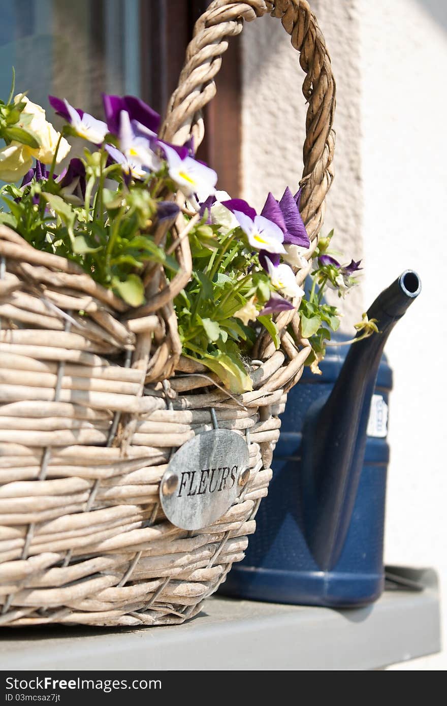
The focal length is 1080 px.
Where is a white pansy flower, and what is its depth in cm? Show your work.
Position in the image: (43, 133)
Edge pixels: (21, 94), (59, 162)
Span in the image = sqrt((59 - 21)**2 + (162 - 94)**2) = 78 px
Physical span ~ 4.3 cm
Depth = focal length * physical span / span in the image = 1080 * 4.3 / 78 = 59.5 cm
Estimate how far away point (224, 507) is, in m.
0.61
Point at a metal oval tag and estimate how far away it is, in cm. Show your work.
Position in the image: (204, 479)
Edge pixels: (172, 523), (236, 434)
Span in the image = sqrt((236 - 172)**2 + (523 - 434)**2) = 110 px
Physical span ~ 6.0 cm
Depth = focal length * physical span / span in the image = 1080 * 6.0 / 110 = 58.9 cm
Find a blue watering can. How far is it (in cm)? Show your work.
Position in the image: (329, 479)
Edge pixels: (293, 601), (406, 270)
Span in the image = sqrt((406 - 293)**2 + (601 - 270)**2) = 350 px
Physical span ~ 25.1 cm
Depth = focal length * physical span / span in the image = 1080 * 25.1 / 350 = 77.5 cm
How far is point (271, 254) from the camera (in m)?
0.59
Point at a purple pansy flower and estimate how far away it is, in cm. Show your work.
Position in the image: (287, 217)
Edge pixels: (270, 193), (304, 247)
Span in the image = sqrt((304 - 270)**2 + (247 - 193)**2) = 64 px
Physical span ~ 3.7 cm
Depth = focal length * physical span / span in the image = 1080 * 3.7 / 64 = 62.4 cm
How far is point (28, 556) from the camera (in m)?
0.53
